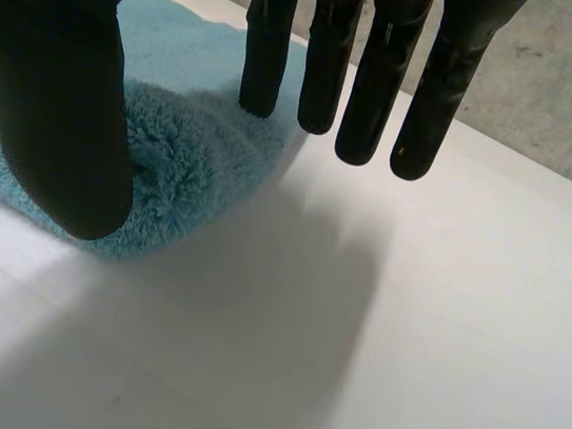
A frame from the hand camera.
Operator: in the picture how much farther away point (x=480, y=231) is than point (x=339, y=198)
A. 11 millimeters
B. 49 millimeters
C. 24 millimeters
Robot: B.
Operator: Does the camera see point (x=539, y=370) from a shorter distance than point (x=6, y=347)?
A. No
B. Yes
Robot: A.
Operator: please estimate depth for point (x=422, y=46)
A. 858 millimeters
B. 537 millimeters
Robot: B.
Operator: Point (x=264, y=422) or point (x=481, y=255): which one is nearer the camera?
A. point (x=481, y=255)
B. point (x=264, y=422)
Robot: B.
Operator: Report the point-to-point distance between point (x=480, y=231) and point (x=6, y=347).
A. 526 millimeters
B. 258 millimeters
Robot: B.
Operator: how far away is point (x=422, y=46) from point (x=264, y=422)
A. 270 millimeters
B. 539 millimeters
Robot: B.
